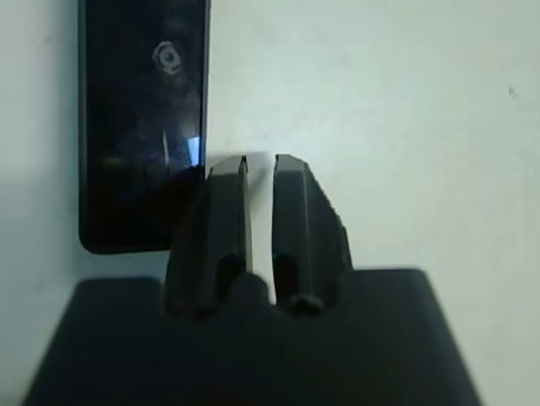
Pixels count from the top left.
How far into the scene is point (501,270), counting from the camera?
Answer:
17.3 cm
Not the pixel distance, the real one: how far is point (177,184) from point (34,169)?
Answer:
3.4 cm
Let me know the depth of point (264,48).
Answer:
11.4 cm
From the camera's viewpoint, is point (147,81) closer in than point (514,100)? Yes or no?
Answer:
yes
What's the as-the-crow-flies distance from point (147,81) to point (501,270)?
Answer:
15.9 cm
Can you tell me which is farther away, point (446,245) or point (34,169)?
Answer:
point (446,245)
